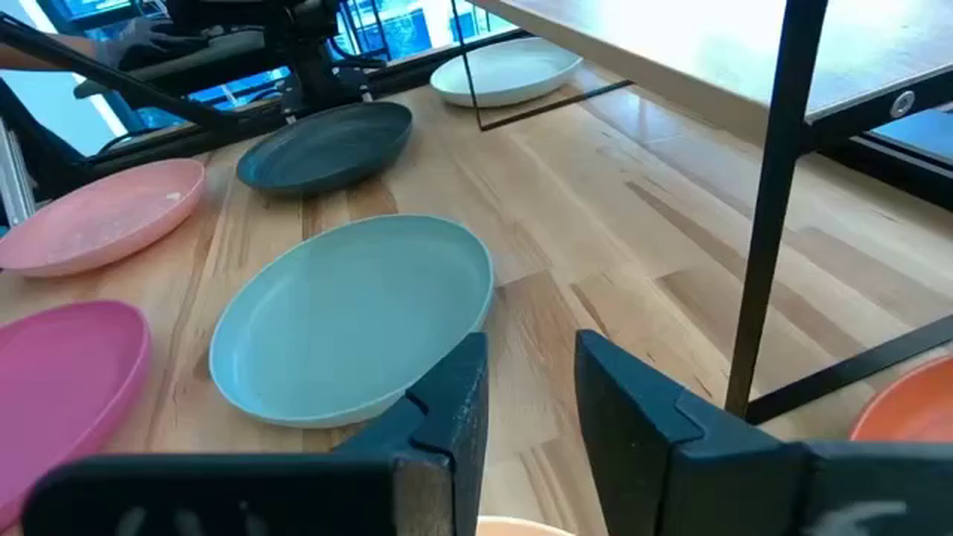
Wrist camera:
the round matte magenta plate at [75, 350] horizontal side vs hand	left
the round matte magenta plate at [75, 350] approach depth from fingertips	0.213 m
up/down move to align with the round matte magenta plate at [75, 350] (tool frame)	0.125 m down
